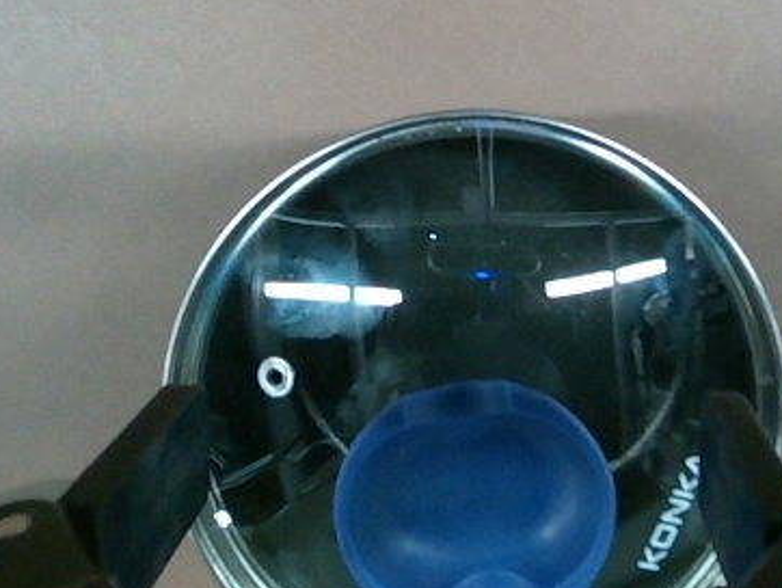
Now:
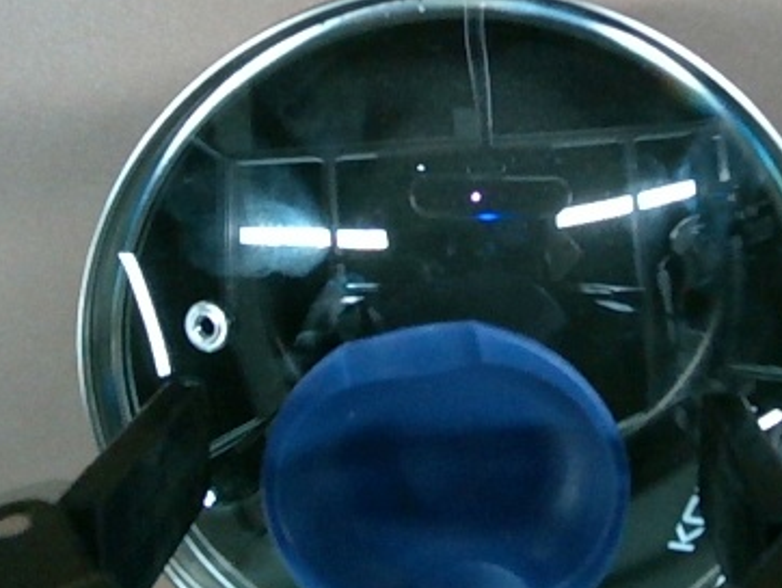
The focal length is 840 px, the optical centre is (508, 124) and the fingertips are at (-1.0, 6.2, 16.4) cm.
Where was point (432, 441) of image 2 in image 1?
[462, 473]
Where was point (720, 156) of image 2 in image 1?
[686, 241]
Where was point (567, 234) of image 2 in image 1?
[558, 302]
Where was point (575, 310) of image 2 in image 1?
[565, 367]
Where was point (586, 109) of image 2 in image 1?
[574, 196]
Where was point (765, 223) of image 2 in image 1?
[721, 301]
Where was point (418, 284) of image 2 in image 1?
[444, 345]
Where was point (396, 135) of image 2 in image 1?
[414, 208]
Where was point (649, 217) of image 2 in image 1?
[626, 290]
